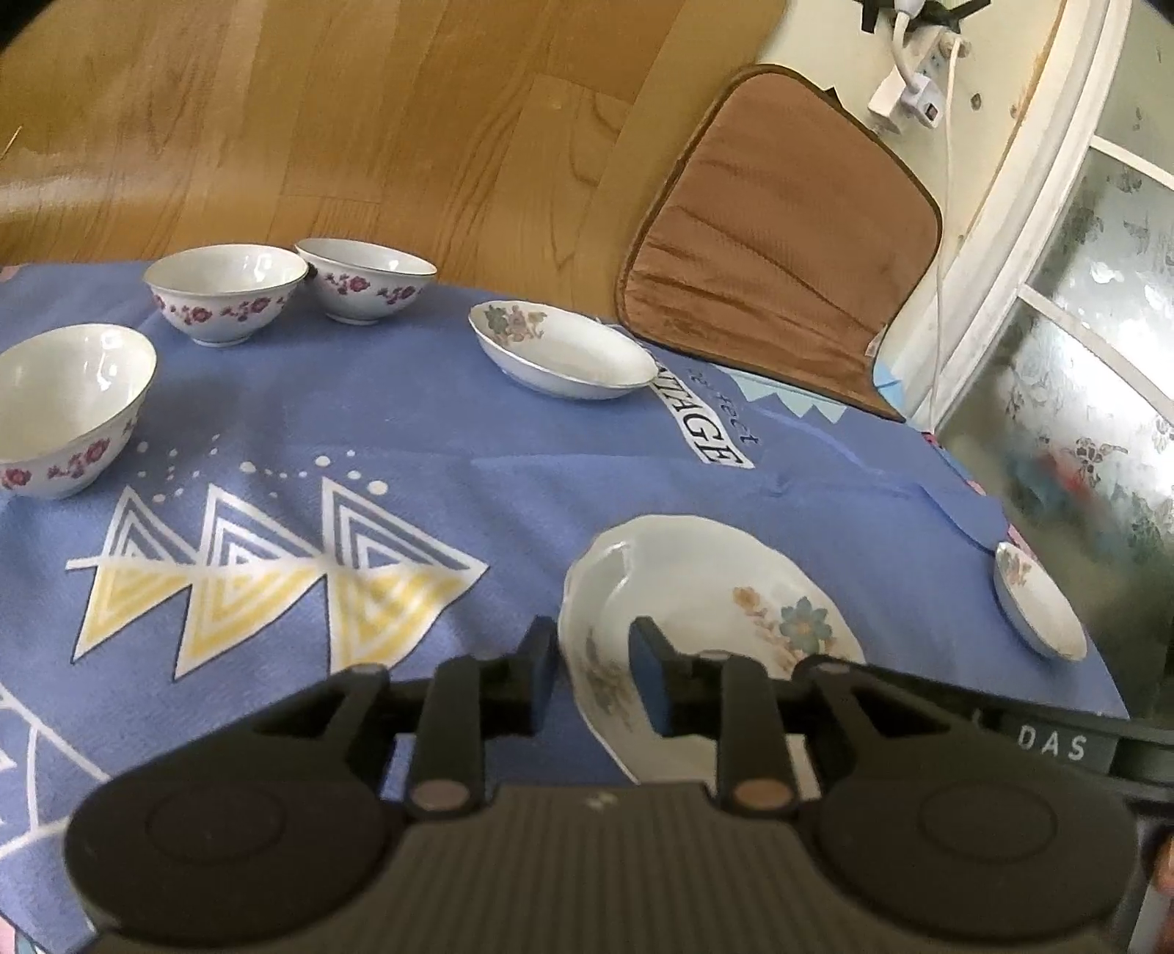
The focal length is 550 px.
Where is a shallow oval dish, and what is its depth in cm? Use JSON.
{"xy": [556, 352], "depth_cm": 34.3}
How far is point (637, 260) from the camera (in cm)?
47.6
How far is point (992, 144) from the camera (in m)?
0.467
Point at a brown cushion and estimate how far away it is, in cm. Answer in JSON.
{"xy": [789, 236], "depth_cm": 48.8}
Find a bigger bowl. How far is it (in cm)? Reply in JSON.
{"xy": [205, 276], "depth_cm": 22.7}
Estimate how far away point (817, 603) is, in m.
0.191
